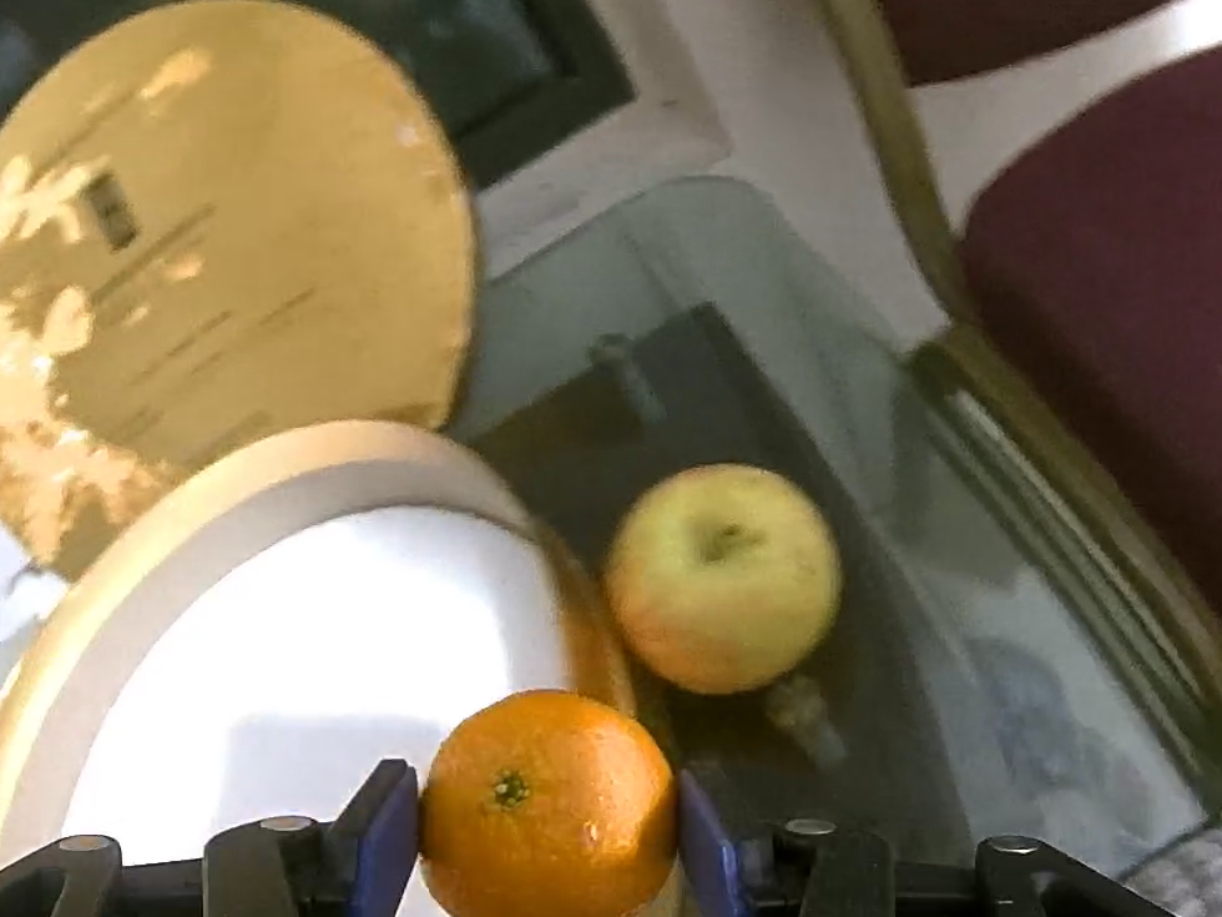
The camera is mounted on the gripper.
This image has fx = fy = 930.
With a dark bar growing down from the image's top, would the yellow apple at (722,580) stay uncovered longer than the round gold lid at (216,236)?
(A) yes (B) no
-> (A)
Suppose the image were accidentally flipped horizontally. Would the yellow apple at (722,580) then show up to the left or right of the round gold lid at (216,236)?
(A) left (B) right
-> (A)
Is less or more of the round gold lid at (216,236) found on the photo's right half than on its left half?
(A) less (B) more
-> (A)
To make 'the yellow apple at (722,580) is ___ the camera than the round gold lid at (216,236)' false, which would you put in the blank, farther from or closer to?
(A) closer to (B) farther from
-> (B)
Would an on-camera flash light the yellow apple at (722,580) more strongly than the round gold lid at (216,236)?
(A) no (B) yes
-> (B)
